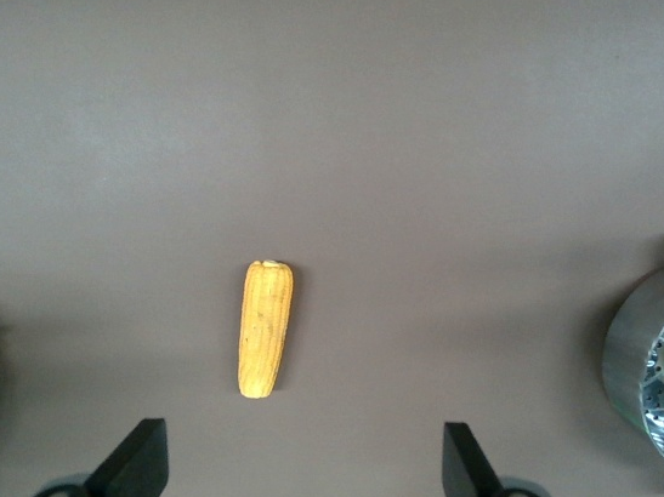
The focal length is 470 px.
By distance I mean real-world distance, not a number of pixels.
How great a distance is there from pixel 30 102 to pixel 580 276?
0.634m

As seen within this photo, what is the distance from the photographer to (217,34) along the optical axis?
0.495 meters

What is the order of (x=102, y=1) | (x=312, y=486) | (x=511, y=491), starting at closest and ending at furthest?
(x=511, y=491)
(x=102, y=1)
(x=312, y=486)

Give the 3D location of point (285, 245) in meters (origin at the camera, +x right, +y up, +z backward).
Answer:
(-0.051, 0.003, -0.527)

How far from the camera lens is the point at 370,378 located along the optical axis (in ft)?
1.797

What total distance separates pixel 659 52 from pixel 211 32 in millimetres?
463

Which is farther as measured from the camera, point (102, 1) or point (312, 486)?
point (312, 486)

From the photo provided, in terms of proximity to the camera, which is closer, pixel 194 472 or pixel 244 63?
pixel 244 63

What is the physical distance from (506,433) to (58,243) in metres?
0.570

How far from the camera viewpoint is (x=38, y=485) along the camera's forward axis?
0.589m

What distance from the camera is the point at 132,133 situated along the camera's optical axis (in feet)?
1.690

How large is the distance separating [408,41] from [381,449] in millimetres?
464

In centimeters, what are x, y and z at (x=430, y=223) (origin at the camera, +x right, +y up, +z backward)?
(10.8, 2.7, -51.7)

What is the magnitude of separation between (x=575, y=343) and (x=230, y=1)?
1.747 feet

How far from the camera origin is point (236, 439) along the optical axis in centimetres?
56.7

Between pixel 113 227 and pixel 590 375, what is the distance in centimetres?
57.5

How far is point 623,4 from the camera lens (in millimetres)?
474

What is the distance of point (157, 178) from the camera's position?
0.521m

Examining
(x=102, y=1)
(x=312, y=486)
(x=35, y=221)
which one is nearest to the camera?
(x=102, y=1)

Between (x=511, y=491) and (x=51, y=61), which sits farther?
(x=51, y=61)

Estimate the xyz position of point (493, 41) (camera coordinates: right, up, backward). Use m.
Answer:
(0.167, 0.213, -0.485)

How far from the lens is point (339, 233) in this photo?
20.57 inches

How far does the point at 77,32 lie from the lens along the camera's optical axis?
50.1cm
